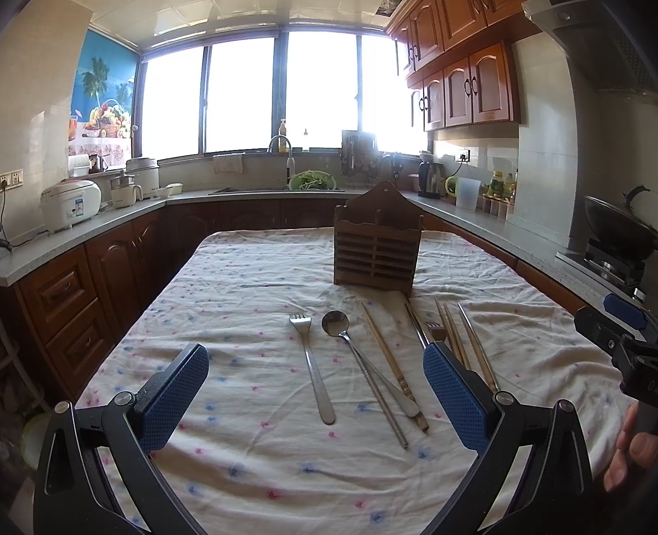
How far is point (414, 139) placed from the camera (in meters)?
2.00

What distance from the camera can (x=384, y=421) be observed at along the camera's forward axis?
0.675ft

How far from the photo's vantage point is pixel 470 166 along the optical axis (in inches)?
60.52

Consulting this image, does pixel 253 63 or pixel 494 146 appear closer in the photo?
pixel 494 146

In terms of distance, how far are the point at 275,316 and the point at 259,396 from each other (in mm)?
148

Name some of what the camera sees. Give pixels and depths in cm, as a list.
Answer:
- wooden chopstick (390,359): 28.7 cm
- spoon (360,359): 28.6 cm
- wooden holder (377,245): 42.4 cm
- kitchen table (259,287): 44.0 cm
- fork (312,363): 27.7 cm

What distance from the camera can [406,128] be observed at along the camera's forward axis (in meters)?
1.90

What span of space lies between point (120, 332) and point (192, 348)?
3.927ft

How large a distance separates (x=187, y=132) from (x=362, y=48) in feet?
5.60

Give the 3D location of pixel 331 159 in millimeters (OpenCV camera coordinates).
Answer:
(29, -814, 1847)

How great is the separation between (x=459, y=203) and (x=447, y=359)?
1.28 metres

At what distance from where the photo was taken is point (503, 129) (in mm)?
974

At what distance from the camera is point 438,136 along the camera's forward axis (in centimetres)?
189.3

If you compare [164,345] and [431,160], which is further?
[431,160]

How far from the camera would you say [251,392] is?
0.23 metres

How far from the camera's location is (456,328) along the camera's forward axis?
0.34m

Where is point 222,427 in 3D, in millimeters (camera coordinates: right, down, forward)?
(-92, 142, 184)

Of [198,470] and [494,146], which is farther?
[494,146]
